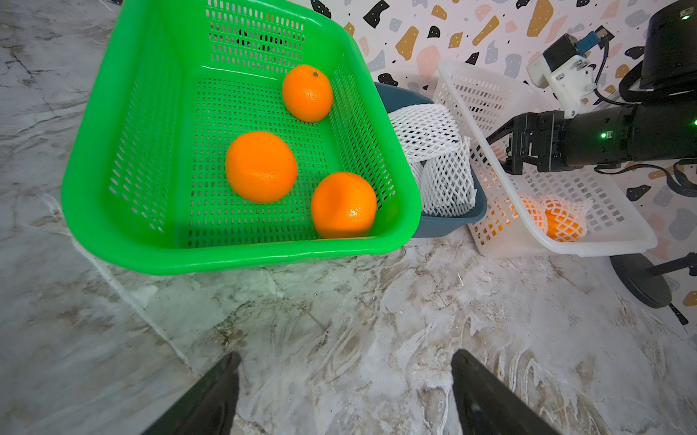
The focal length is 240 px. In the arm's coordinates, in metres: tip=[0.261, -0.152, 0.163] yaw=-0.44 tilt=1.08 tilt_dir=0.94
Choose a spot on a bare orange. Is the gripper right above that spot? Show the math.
Bare orange: pixel (260, 159)
Spot straight below the gripper: (287, 382)
Offset right in the picture ≈ -0.059 m
Offset up in the picture ≈ 0.174 m
Picture right, in the arm's axes = (cos(yaw), sin(yaw)) = (cos(-0.44), sin(-0.44)) = (0.905, -0.426)
Picture up, in the arm's axes = (-sin(yaw), cos(yaw)) = (0.426, 0.905)
Move = offset right × picture right + offset up × picture up = -0.059 × (0.905, -0.426) + 0.174 × (0.426, 0.905) = (0.021, 0.183) m
Goal = tip + move = (0.261, -0.152) + (0.021, 0.183) = (0.282, 0.031) m
Length of the move = √(0.021² + 0.183²) = 0.184 m
Lined up (within 0.02 m)? 0.184 ≥ 0.02, so no
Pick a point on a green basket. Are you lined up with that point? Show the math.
Green basket: pixel (199, 59)
Spot straight below the gripper: (287, 382)
Offset right in the picture ≈ -0.172 m
Offset up in the picture ≈ 0.362 m
Picture right, in the arm's axes = (cos(yaw), sin(yaw)) = (cos(-0.44), sin(-0.44)) = (0.905, -0.426)
Picture up, in the arm's axes = (-sin(yaw), cos(yaw)) = (0.426, 0.905)
Move = offset right × picture right + offset up × picture up = -0.172 × (0.905, -0.426) + 0.362 × (0.426, 0.905) = (-0.001, 0.401) m
Goal = tip + move = (0.261, -0.152) + (-0.001, 0.401) = (0.260, 0.249) m
Length of the move = √((-0.001)² + 0.401²) = 0.401 m
Lined up (within 0.02 m)? 0.401 ≥ 0.02, so no
